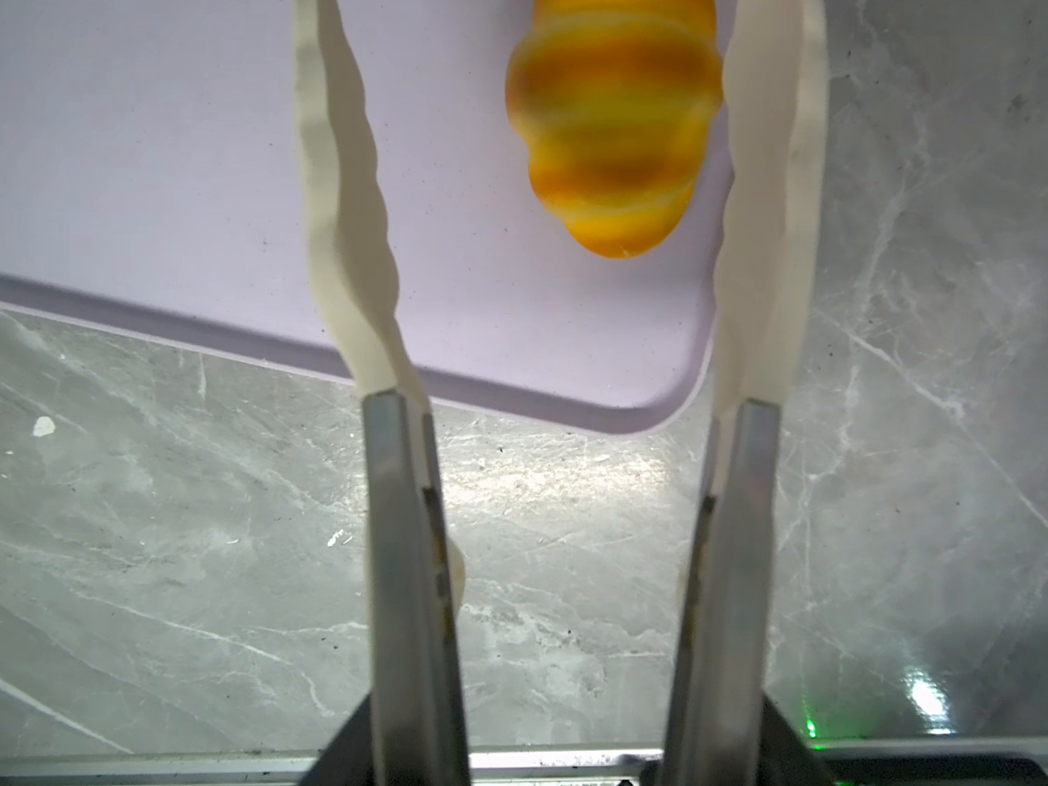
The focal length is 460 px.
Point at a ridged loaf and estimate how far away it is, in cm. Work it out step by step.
Location: (615, 128)
Edges: (511, 125), (710, 125)
Size in the image = 710 - 511 = 199 px
Physical size ≈ 6.0 cm
Distance from the camera = focal length × physical size / size in the image = 460 × 6.0 / 199 = 13.9 cm
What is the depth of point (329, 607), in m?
0.238
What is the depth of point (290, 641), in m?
0.245
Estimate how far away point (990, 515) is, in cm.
20.3
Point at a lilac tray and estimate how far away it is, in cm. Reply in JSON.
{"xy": [86, 170], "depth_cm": 18.7}
